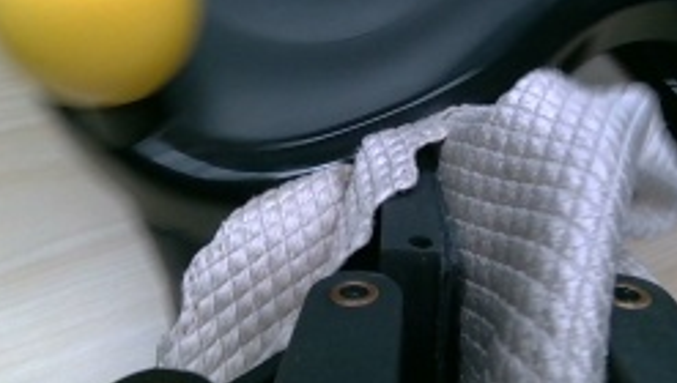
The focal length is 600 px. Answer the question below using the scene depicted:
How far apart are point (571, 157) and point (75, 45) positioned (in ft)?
0.262

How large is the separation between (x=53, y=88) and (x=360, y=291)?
0.068 meters

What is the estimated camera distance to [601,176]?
0.076 meters

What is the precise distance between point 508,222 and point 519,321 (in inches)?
0.58

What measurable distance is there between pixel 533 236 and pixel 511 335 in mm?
13

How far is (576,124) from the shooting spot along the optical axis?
0.265 ft

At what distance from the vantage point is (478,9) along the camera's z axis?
0.474 ft

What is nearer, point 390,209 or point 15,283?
point 390,209

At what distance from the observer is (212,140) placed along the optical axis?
12.8 centimetres

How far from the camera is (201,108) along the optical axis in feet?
0.440

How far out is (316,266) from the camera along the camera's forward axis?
0.100 metres

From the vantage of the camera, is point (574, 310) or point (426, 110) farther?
point (426, 110)

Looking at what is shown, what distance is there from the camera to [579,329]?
0.221 ft

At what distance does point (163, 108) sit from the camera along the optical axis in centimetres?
12.7

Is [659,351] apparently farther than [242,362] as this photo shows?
No

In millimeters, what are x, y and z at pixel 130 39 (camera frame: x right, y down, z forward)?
(-35, -26, 103)

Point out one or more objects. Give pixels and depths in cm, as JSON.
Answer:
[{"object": "white cloth", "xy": [538, 201], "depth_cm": 7.9}]

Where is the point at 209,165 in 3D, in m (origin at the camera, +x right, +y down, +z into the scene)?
(-0.023, -0.005, 0.112)
